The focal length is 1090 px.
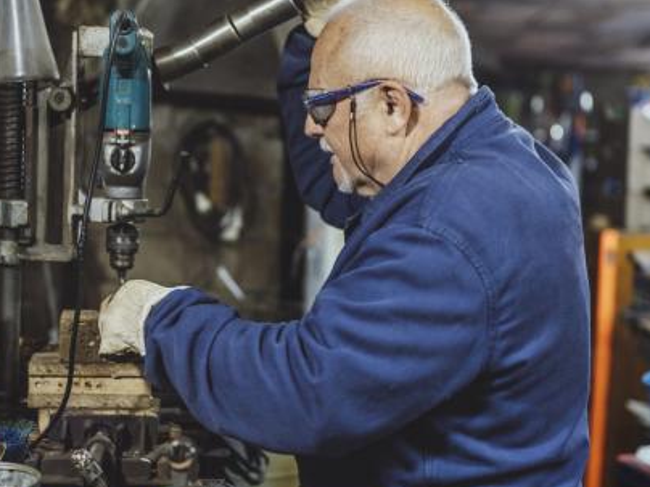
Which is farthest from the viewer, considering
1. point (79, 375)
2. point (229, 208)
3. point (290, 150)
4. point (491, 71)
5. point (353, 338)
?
point (491, 71)

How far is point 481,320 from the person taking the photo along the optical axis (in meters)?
1.70

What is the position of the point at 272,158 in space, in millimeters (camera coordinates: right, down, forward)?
(-277, -449, 5733)

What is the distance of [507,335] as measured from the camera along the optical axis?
1744 mm

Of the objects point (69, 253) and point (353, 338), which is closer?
point (353, 338)

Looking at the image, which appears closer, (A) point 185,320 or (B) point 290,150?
(A) point 185,320

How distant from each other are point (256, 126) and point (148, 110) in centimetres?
341

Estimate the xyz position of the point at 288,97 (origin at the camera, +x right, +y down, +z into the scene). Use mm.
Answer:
(-86, -345, 2568)

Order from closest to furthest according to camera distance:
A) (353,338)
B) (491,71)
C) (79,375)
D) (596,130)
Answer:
(353,338)
(79,375)
(596,130)
(491,71)

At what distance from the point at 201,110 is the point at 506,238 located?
3.80m

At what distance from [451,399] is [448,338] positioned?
18 centimetres

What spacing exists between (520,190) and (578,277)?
204 mm

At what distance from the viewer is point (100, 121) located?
87.3 inches

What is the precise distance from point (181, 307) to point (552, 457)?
2.27 ft

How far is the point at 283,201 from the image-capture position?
18.9 ft

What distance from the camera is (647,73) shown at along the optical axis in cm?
1158

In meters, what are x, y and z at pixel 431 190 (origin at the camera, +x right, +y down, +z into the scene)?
(0.17, -0.08, 1.75)

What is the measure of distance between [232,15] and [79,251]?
68cm

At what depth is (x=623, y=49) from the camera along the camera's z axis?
9.14 metres

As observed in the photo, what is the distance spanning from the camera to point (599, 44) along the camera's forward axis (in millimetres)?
8756

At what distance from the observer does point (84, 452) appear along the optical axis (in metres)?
1.92

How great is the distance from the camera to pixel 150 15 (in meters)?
5.17

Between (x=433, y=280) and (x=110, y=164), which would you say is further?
(x=110, y=164)
